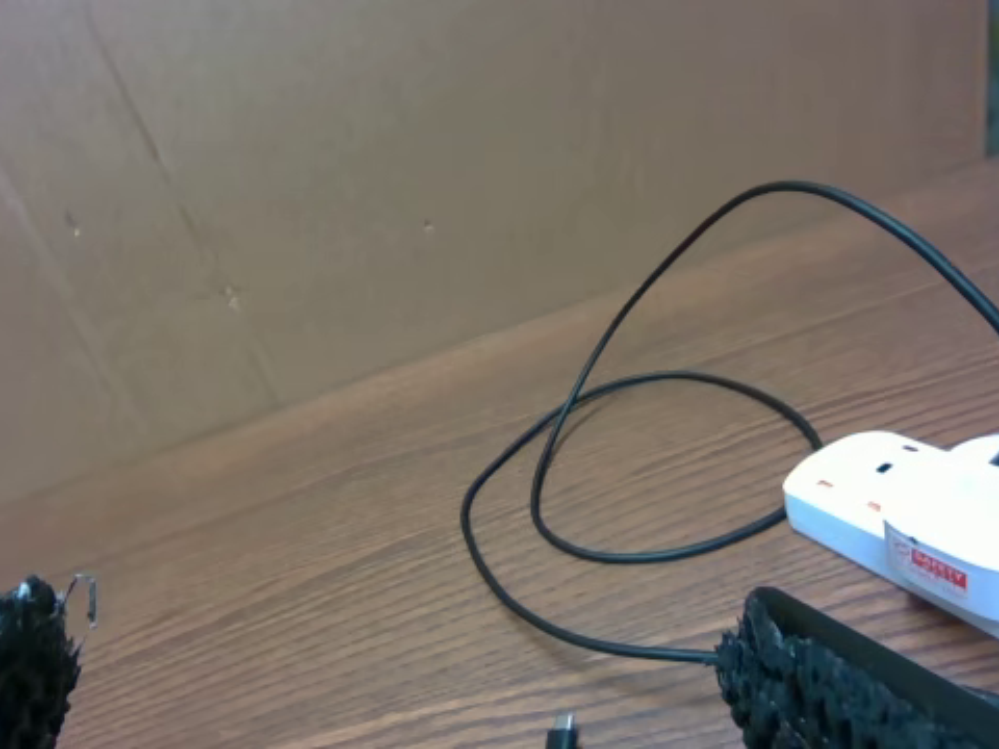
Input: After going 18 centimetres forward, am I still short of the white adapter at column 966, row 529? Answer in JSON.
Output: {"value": false}
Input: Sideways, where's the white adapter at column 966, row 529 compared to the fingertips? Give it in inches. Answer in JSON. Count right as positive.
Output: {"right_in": 7.3}
